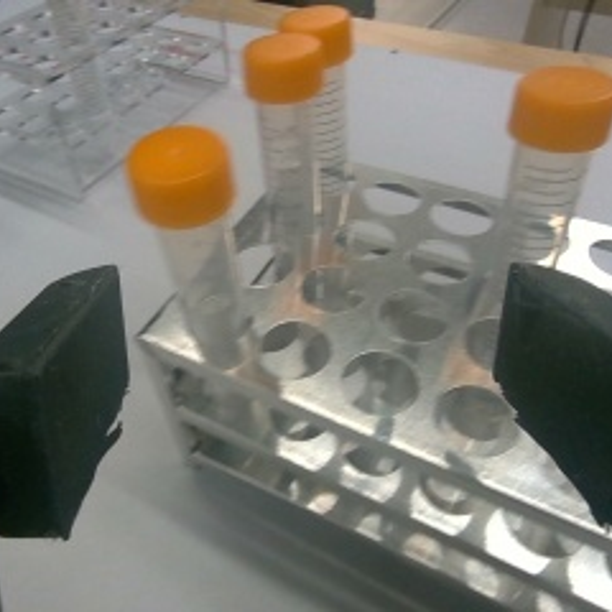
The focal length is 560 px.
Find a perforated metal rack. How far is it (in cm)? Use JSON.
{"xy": [358, 422], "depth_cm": 12.7}
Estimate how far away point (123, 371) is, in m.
0.100
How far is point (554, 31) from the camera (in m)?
1.372
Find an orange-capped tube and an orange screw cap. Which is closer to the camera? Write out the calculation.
Orange-capped tube: pixel (177, 159), depth ≈ 10.6 cm
Orange screw cap: pixel (281, 57), depth ≈ 13.6 cm
Depths: 10.6 < 13.6
Closer: orange-capped tube
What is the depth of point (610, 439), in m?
0.074
